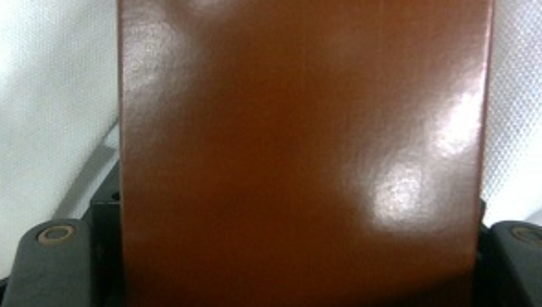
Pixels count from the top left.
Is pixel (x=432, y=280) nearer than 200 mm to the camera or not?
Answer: Yep
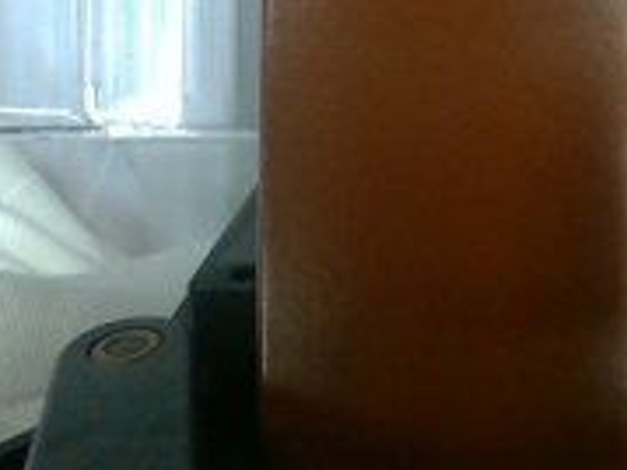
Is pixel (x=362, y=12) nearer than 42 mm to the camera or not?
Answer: Nope
